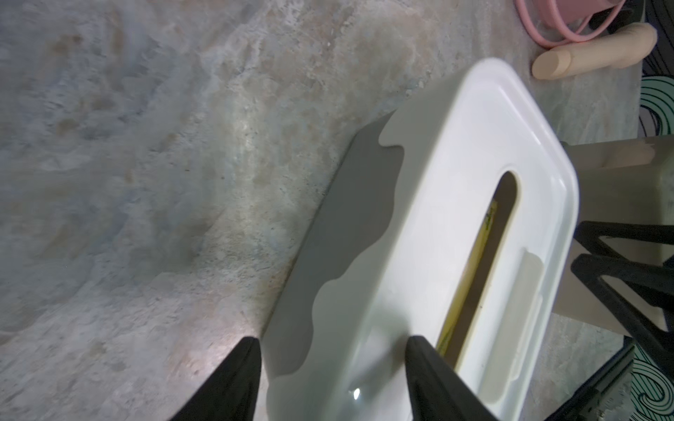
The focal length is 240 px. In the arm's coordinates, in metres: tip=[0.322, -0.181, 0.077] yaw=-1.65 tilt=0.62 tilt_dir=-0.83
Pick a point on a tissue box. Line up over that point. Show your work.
Tissue box: pixel (455, 152)
Where the gripper would land: (332, 348)
Gap right in the image ≈ 0.053 m
Gap up in the image ≈ 0.075 m
Image right, in the arm's axes = (cos(yaw), sin(yaw)) = (cos(-1.65), sin(-1.65)) = (-0.079, -0.997)
Image up, in the arm's axes = (-sin(yaw), cos(yaw)) = (0.997, -0.079)
Move = gap right × image right + gap up × image up = 0.053 × (-0.079, -0.997) + 0.075 × (0.997, -0.079) = (0.071, -0.059) m
New position = tip + move = (0.322, -0.181) + (0.071, -0.059) = (0.393, -0.240) m
Distance to move = √(0.071² + (-0.059)²) = 0.092 m
Lined up already (within 0.02 m)? 0.092 ≥ 0.02, so no
